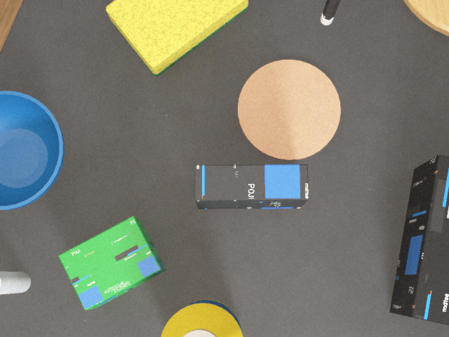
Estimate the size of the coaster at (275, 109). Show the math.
Physical size ≈ 9.1 cm
Edges: (238, 109), (339, 109)
Apparent size = 339 - 238 = 101 px
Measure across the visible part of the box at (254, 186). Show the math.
Physical size ≈ 8.8 cm
Edges: (194, 187), (308, 186)
Apparent size = √((308 - 194)² + (187 - 186)²) = 114 px
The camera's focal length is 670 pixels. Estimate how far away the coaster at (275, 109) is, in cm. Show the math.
Depth = focal length × physical size / apparent size = 670 × 9.1 / 101 = 60.4 cm
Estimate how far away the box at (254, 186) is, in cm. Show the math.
Depth = focal length × physical size / apparent size = 670 × 8.8 / 114 = 51.7 cm
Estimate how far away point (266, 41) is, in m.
0.61
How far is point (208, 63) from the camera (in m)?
0.61
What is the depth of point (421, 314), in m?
0.50
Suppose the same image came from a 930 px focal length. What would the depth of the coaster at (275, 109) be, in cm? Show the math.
Depth = focal length × physical size / apparent size = 930 × 9.1 / 101 = 83.8 cm
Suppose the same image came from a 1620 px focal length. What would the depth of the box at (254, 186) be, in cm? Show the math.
Depth = focal length × physical size / apparent size = 1620 × 8.8 / 114 = 125.1 cm
